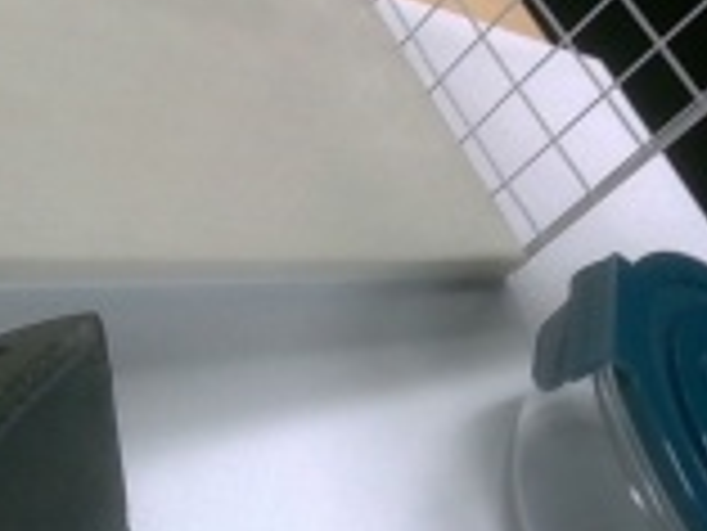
Q1. What's the z-distance of the spot at (186, 209) from the camera?
A1. Approx. 255 millimeters.

Q2. Tell me if the spot at (664, 380) is beyond 400 millimeters from the camera.
A2. No.

Q3. The spot at (204, 177) nearer to the lens than the spot at (132, 465)?
A3. No.

Q4. Report the depth value at the spot at (353, 20).
A4. Approx. 381 millimeters.

